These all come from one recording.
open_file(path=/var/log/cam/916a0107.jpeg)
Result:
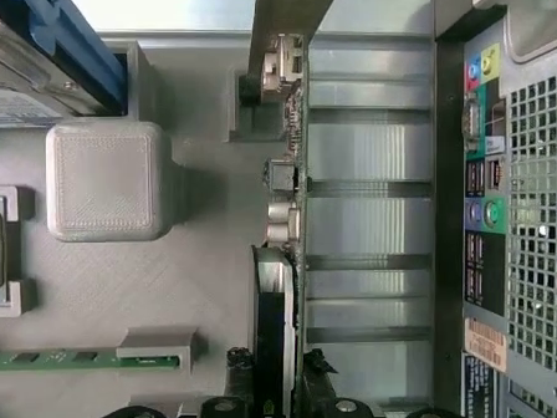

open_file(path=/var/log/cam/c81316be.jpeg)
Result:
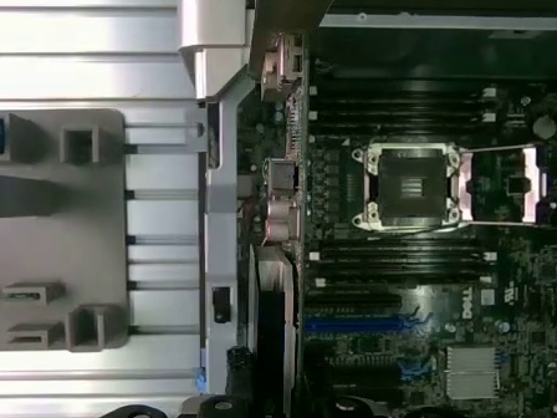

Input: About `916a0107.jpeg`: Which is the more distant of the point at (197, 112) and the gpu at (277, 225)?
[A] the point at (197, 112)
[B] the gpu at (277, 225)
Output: A
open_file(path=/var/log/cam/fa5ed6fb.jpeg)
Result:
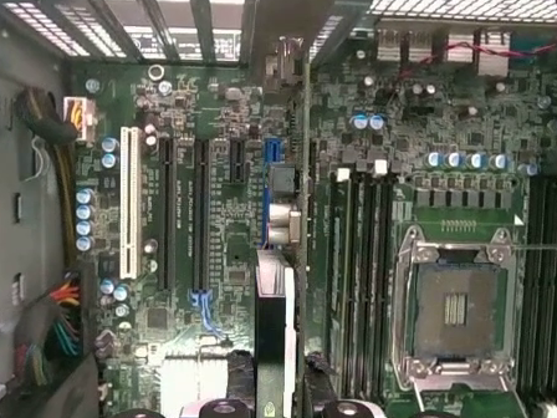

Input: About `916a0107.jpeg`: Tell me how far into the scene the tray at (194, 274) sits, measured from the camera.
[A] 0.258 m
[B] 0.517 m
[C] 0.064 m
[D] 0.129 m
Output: A
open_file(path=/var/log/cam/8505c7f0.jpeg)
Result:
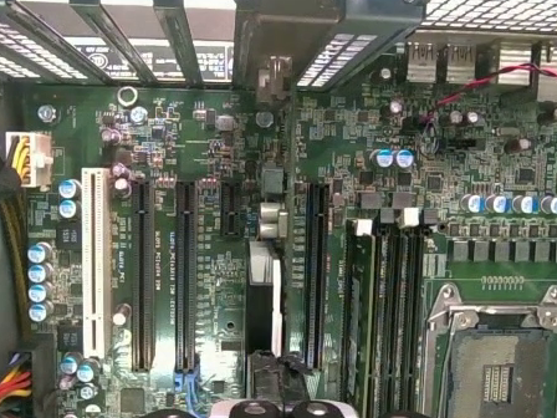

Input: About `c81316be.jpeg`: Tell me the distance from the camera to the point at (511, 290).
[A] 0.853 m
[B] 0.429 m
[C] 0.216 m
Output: B
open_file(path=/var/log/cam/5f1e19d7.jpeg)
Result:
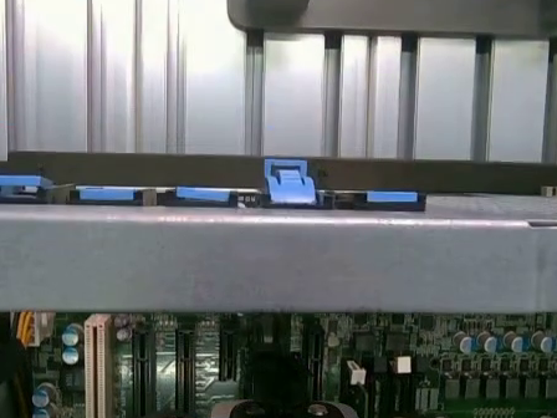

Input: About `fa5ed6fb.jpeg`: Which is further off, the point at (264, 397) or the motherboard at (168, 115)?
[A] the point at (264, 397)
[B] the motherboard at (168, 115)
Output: B
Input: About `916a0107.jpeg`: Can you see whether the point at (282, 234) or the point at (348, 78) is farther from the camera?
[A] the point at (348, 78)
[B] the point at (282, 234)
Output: A
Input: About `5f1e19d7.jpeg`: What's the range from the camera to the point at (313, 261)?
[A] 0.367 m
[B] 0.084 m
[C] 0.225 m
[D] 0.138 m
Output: B
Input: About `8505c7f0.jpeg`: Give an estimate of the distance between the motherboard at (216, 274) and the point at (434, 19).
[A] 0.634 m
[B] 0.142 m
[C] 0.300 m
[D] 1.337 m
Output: B
